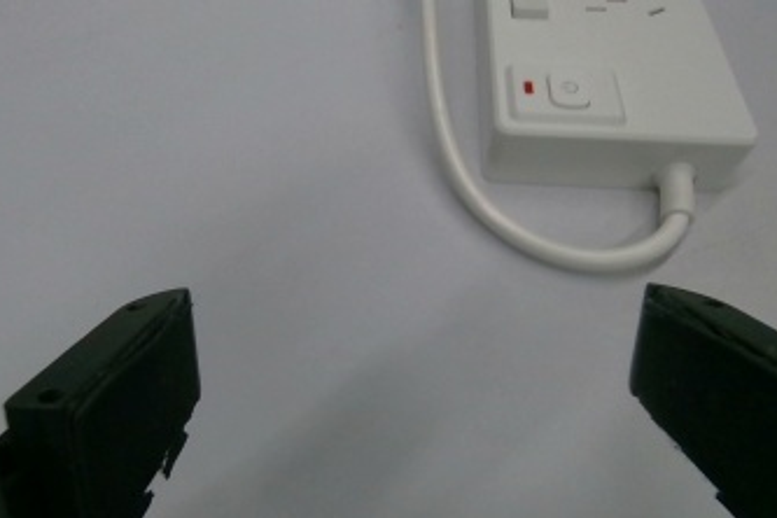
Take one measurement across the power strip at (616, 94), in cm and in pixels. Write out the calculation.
Real size ≈ 8.8 cm
Edges: (484, 94), (740, 94)
Size in pixels = 740 − 484 = 256 px
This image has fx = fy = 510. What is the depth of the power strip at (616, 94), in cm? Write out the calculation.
Distance from the camera = focal length × real size / size in pixels = 510 × 8.8 / 256 = 17.5 cm
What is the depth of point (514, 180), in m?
0.186
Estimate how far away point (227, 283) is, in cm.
17.0
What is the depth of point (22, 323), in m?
0.165
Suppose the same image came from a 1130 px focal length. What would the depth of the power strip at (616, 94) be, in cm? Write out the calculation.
Distance from the camera = focal length × real size / size in pixels = 1130 × 8.8 / 256 = 38.8 cm
